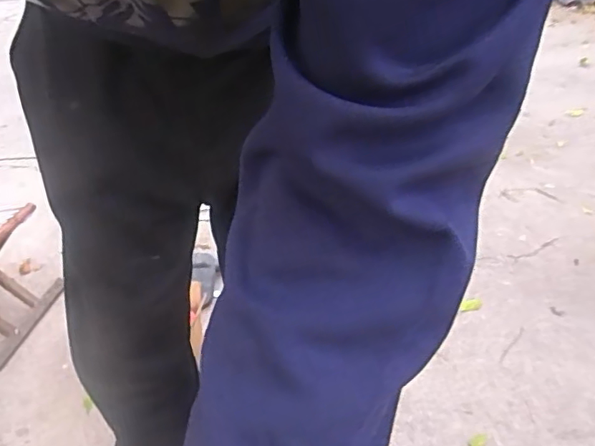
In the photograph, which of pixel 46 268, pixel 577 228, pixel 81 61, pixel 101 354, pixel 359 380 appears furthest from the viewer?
pixel 577 228

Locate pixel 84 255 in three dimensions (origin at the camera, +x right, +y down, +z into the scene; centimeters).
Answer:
(-22.8, 3.4, 56.9)

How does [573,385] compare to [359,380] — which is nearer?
[359,380]

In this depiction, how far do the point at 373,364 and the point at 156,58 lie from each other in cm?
37.0

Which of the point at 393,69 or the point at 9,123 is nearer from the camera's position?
the point at 393,69

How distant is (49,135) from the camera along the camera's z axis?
0.516m

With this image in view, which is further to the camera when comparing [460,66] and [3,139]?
[3,139]

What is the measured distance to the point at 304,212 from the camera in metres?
0.226

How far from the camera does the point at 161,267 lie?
0.596 m

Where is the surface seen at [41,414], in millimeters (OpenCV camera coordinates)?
(-527, 392, 1095)

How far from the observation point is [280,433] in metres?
0.215

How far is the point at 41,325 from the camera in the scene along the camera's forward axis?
129.1cm

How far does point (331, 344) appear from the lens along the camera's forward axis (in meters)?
0.220

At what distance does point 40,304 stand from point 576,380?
1246 millimetres

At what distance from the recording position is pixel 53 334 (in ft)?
4.195

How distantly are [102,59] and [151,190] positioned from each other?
0.131m

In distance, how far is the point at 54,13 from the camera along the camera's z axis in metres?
0.478

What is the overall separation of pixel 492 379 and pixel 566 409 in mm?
141

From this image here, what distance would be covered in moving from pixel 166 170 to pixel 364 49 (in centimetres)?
36.5

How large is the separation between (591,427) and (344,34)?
1.165 metres

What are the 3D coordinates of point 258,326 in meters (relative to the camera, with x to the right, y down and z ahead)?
(-0.016, 0.043, 0.224)

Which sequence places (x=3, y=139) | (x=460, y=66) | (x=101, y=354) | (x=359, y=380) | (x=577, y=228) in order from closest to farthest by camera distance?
(x=460, y=66) → (x=359, y=380) → (x=101, y=354) → (x=577, y=228) → (x=3, y=139)

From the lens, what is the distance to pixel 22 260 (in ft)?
4.939
